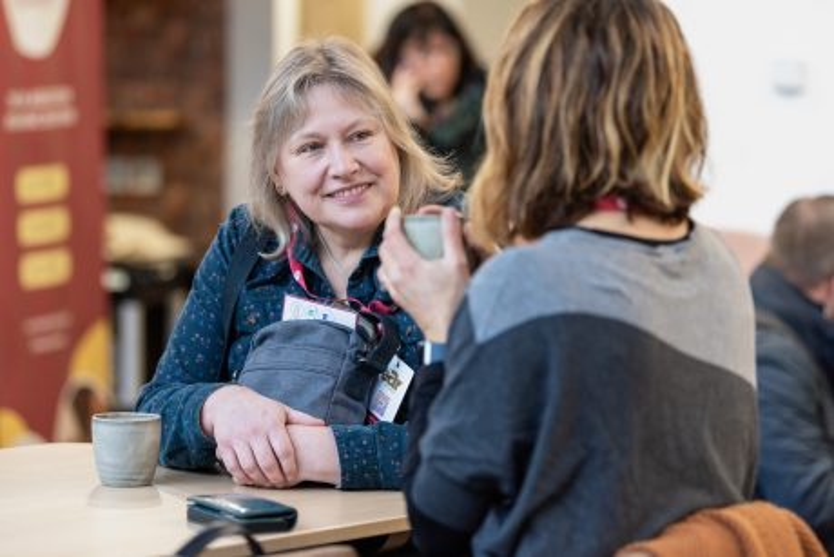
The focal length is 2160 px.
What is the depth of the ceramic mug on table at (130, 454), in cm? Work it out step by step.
Edges: (126, 411), (126, 487)
True size across the view ≈ 10.9 cm
Size in pixels = 487 − 411 = 76 px
Depth = focal length × true size ÷ size in pixels = 2160 × 10.9 ÷ 76 = 309.8 cm
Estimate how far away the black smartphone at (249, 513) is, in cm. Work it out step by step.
Edges: (187, 503), (297, 522)
True size across the view ≈ 14.4 cm
Size in pixels = √((297 − 187)² + (522 − 503)²) = 112 px
Depth = focal length × true size ÷ size in pixels = 2160 × 14.4 ÷ 112 = 277.7 cm
